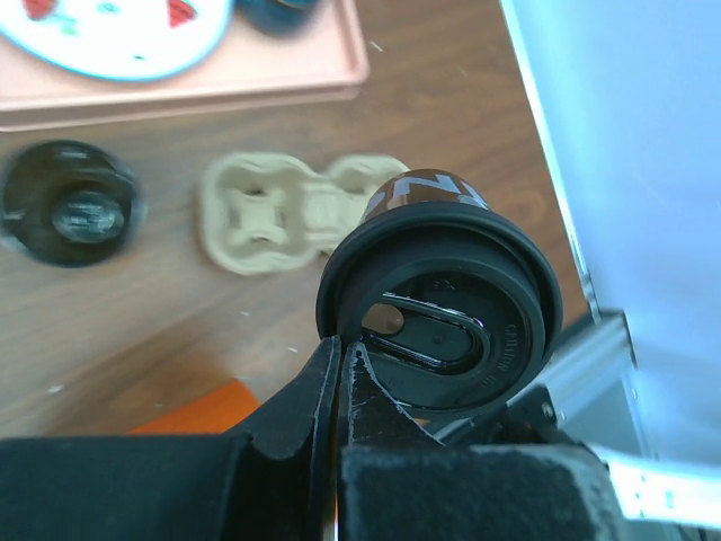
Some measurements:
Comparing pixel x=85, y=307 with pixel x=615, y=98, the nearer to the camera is pixel x=85, y=307.
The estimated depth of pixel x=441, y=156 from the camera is 21.7 inches.
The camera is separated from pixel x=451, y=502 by 1.2 inches.
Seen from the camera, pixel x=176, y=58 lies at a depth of 15.3 inches.
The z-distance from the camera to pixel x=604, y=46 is 22.2 inches.
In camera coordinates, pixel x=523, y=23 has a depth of 25.4 inches.
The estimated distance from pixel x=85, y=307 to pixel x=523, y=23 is 26.7 inches.
